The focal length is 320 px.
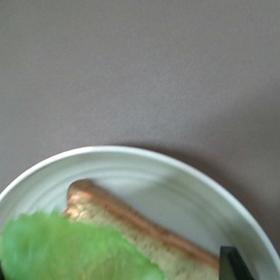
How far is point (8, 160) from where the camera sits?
231 mm

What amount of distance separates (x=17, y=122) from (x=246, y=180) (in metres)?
0.158

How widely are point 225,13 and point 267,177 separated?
100 mm

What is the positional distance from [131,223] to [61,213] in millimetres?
57

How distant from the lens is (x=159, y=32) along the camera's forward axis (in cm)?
19.9

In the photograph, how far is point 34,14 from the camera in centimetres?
22.2

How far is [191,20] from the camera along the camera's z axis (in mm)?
194

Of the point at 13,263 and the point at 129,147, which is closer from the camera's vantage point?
the point at 13,263

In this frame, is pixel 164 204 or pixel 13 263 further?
pixel 164 204

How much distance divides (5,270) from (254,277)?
0.428 feet

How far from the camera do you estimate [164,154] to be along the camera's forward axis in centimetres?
20.0

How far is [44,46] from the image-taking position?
221 millimetres

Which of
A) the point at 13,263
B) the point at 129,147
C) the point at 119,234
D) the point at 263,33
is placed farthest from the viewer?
the point at 129,147

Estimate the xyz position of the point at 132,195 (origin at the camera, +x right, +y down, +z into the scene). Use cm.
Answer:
(-0.5, 3.5, 20.3)

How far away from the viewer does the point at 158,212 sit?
19.9 centimetres

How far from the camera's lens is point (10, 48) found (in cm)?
22.8

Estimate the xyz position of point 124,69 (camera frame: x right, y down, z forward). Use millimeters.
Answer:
(-10, -45, 206)

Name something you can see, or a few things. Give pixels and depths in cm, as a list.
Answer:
- lettuce (77,272): 13.4 cm
